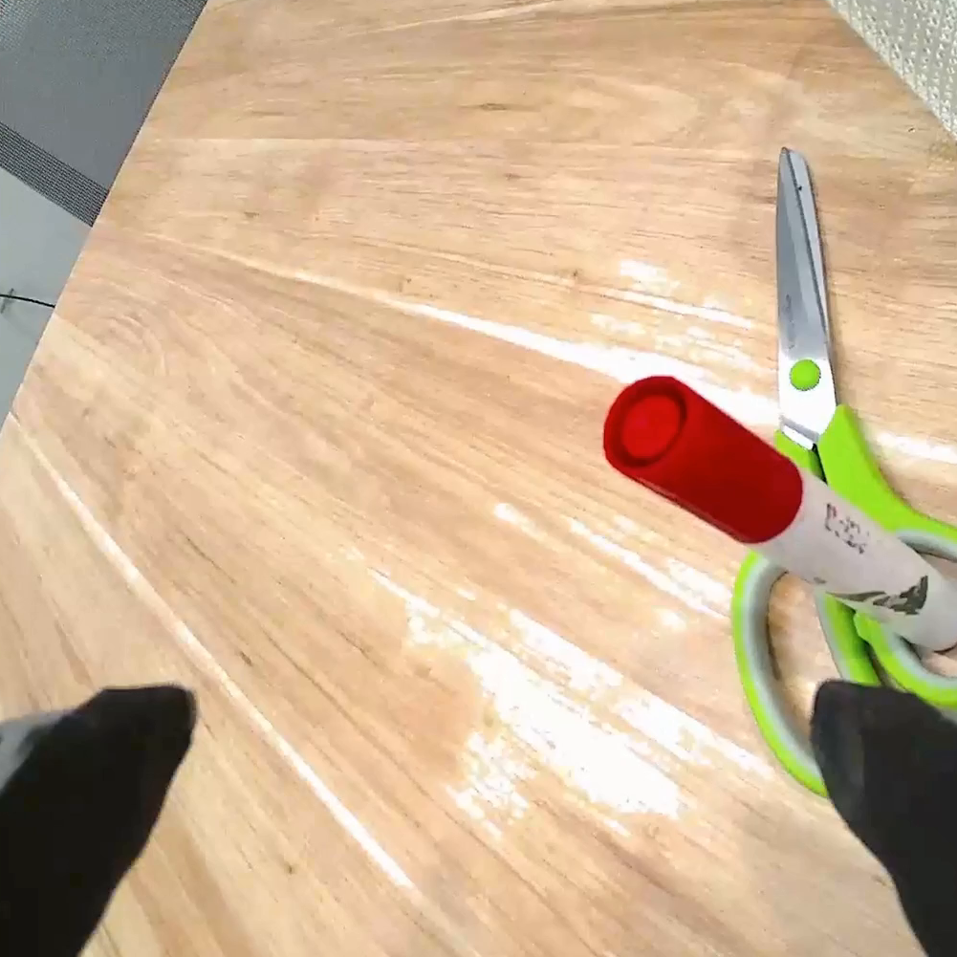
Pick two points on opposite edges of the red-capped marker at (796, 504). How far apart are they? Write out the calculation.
Physical size ≈ 1.6 cm
Endpoints: (766, 555), (815, 475)
Apparent size = √((815 − 766)² + (555 − 475)²) = 94 px
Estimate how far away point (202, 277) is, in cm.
62.7
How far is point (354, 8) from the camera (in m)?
0.618
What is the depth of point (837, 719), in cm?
10.1
